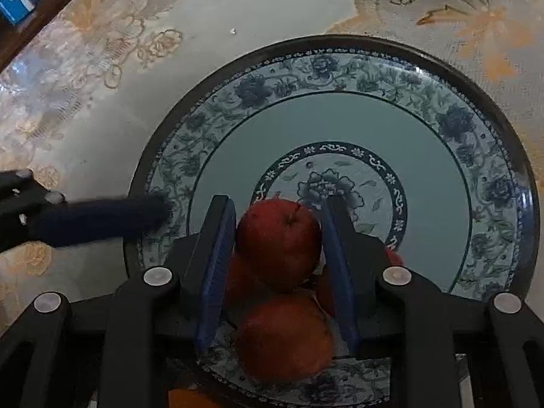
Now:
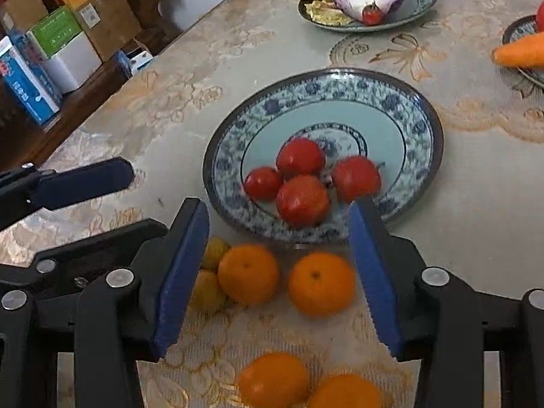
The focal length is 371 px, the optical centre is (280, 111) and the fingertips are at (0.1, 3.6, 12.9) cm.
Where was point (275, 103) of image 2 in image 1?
[258, 85]
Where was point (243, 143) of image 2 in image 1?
[196, 159]
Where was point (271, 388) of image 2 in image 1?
out of view
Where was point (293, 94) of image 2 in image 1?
[290, 73]
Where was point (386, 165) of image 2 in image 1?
[436, 254]
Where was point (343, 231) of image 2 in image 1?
[344, 383]
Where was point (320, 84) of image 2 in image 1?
[337, 61]
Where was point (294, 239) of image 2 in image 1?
[261, 396]
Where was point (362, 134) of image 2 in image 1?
[401, 180]
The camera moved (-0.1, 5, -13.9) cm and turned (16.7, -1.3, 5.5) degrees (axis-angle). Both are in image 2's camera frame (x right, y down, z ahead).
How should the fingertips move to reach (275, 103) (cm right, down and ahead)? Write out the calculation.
Same point in image 1: (258, 85)
Lens distortion: small
Without the rotation = (258, 85) rotated by (-16.7, 1.3, -5.5) degrees = (269, 196)
Parallax in y = 196 - 103 = 93 px
Pixels from centre = 196 - 111 = 85 px
Depth = (focal length * move down - pixels from centre * move ahead) / parallax = (371 * 5 - 85 * (-13.9)) / 93 = (1855 - (-1181.5)) / 93 = 3036.5 / 93 = 32.7 cm
Right of the camera = (x - centre x) * depth / focal length = (275 - 280) * 32.7 / 371 = -0.4 cm
Down from the camera = (y - centre y) * depth / focal length = (103 - 111) * 32.7 / 371 = -0.7 cm
From the fingertips = (right, down, depth) - fingertips = (-0.4, -0.7, 32.7) - (0.1, 3.6, 12.9) = (-0.5, -4.3, 19.8) cm
Is that point where the fingertips would close? no
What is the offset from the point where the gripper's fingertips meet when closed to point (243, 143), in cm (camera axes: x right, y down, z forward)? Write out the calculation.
Same point in image 1: (196, 159)
Lens distortion: small
Without the rotation = (196, 159) rotated by (-16.7, 1.3, -5.5) degrees = (209, 284)
Parallax in y = 284 - 143 = 141 px
Pixels from centre = 284 - 111 = 173 px
Depth = (focal length * move down - pixels from centre * move ahead) / parallax = (371 * 5 - 173 * (-13.9)) / 141 = (1855 - (-2404.7)) / 141 = 4259.7 / 141 = 30.2 cm
Right of the camera = (x - centre x) * depth / focal length = (243 - 280) * 30.2 / 371 = -3.0 cm
Down from the camera = (y - centre y) * depth / focal length = (143 - 111) * 30.2 / 371 = 2.6 cm
From the fingertips = (right, down, depth) - fingertips = (-3.0, 2.6, 30.2) - (0.1, 3.6, 12.9) = (-3.1, -1.0, 17.3) cm
Is that point where the fingertips would close? no
